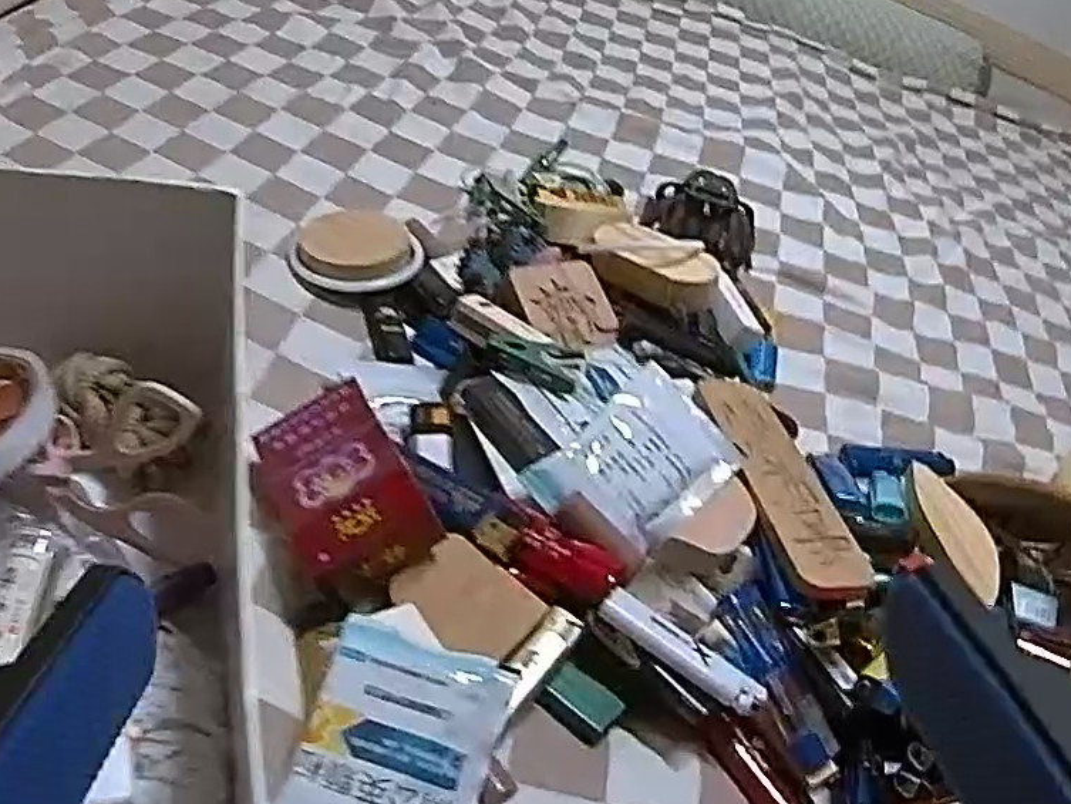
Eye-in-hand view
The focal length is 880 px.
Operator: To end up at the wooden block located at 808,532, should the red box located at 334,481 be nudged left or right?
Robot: right
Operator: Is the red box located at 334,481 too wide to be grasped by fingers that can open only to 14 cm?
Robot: No
